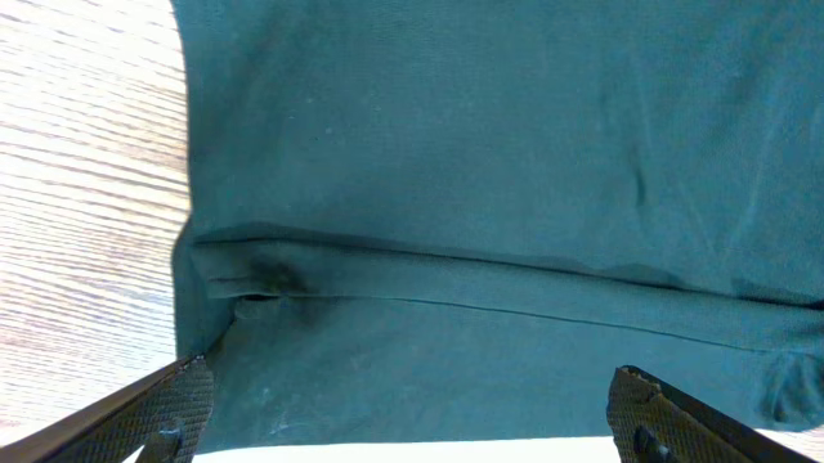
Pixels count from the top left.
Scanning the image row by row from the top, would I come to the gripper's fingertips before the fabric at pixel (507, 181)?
No.

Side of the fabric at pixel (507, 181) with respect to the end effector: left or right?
Horizontally, the fabric at pixel (507, 181) is offset from the gripper to the right.

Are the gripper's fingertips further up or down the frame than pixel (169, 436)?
The gripper's fingertips are further up in the frame.

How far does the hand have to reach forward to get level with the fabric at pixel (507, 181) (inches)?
Along where the gripper points, the separation between its tips and the fabric at pixel (507, 181) is 6.7 inches.

